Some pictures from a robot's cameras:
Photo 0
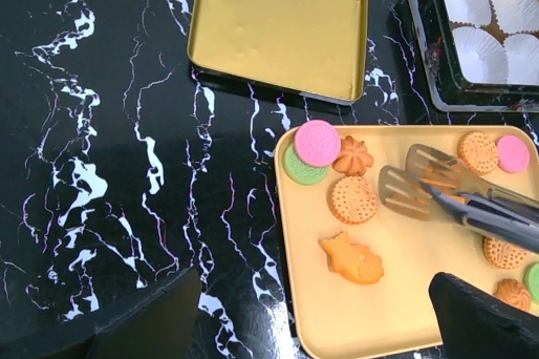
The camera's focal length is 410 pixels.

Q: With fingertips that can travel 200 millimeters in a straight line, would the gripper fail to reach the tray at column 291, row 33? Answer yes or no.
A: yes
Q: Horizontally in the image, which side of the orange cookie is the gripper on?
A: left
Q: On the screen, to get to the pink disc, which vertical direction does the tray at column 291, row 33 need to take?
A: down
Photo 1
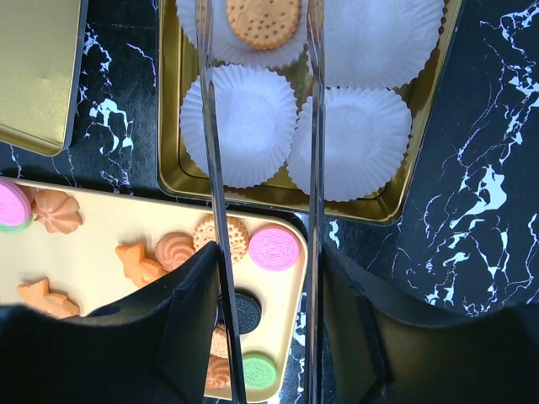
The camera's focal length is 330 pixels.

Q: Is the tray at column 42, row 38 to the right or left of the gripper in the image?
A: left
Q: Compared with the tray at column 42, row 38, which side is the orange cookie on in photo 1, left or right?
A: right
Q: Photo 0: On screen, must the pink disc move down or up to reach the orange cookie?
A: down
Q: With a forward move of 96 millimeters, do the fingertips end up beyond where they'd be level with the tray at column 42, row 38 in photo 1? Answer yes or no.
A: no
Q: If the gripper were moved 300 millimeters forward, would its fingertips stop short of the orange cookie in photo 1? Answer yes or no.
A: no
